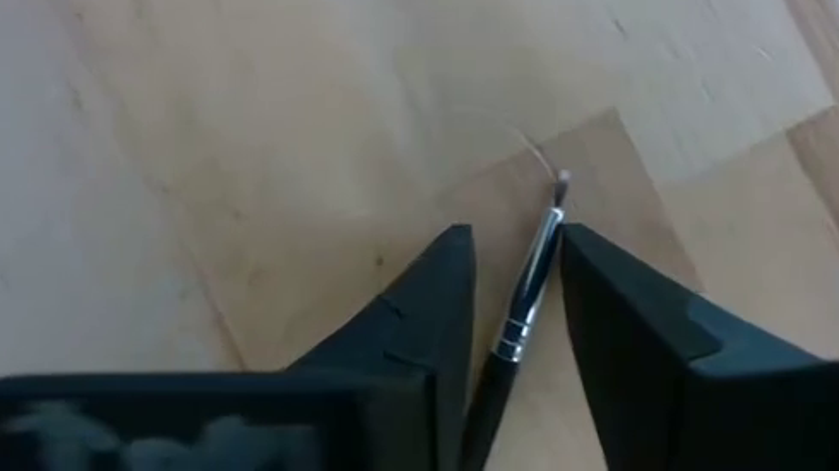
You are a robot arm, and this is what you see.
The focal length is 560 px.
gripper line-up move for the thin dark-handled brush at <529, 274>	0 mm right / 2 mm down
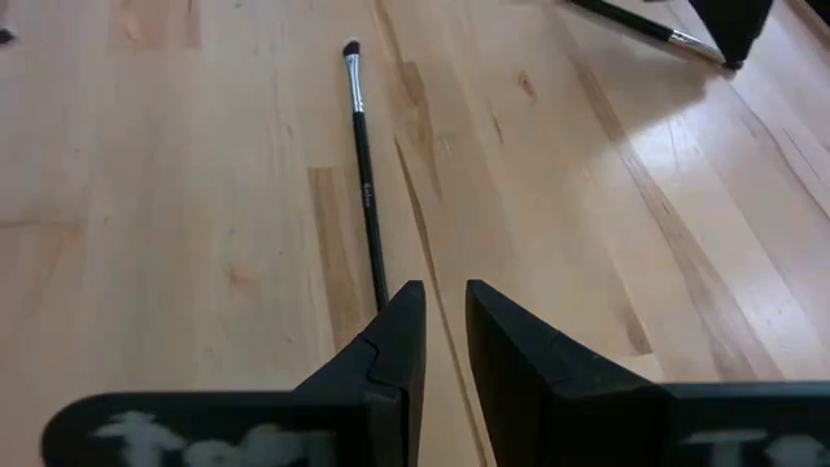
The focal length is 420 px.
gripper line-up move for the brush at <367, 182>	31 mm left / 8 mm up
